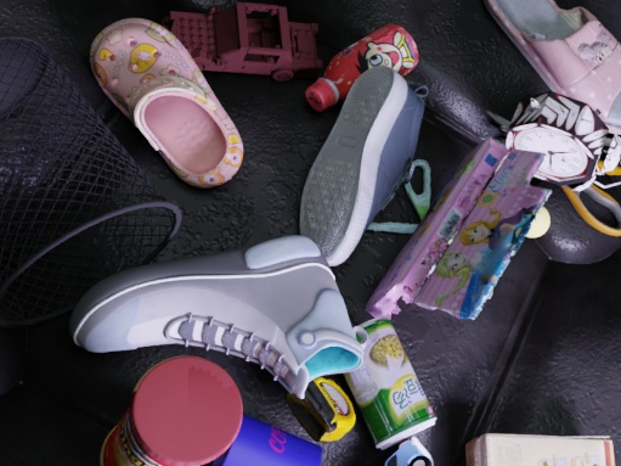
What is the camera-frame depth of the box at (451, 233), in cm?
117.3
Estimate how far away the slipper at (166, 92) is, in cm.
112.4
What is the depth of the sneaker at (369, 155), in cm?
120.6
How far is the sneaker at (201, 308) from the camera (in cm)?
104.6
